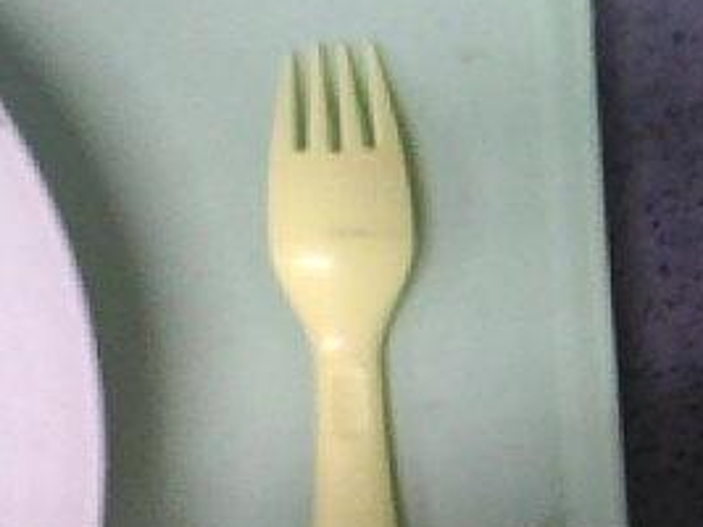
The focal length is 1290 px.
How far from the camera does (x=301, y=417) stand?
22.7 centimetres

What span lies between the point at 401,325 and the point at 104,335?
0.053m

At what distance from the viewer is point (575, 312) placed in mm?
227

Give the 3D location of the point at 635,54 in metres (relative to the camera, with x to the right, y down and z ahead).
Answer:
(0.052, -0.038, 0.240)

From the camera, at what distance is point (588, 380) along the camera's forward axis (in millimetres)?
224

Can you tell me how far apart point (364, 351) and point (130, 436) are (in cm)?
4.4

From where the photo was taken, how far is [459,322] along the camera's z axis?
228mm

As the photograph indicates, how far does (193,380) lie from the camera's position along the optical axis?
22.9cm

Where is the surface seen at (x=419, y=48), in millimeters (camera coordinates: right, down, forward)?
(12, -39, 239)

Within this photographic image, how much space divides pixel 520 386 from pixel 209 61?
0.082m

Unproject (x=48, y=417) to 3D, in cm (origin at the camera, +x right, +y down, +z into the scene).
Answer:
(-5.0, 2.6, 21.4)

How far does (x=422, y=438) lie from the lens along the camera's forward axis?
0.224 metres

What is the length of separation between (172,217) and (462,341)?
5.7 centimetres

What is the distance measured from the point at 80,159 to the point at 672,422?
0.380 ft

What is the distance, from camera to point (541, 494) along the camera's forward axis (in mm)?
221

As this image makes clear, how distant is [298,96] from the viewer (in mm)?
239

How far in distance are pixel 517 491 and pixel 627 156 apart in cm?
6.4

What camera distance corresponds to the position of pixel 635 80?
0.783ft
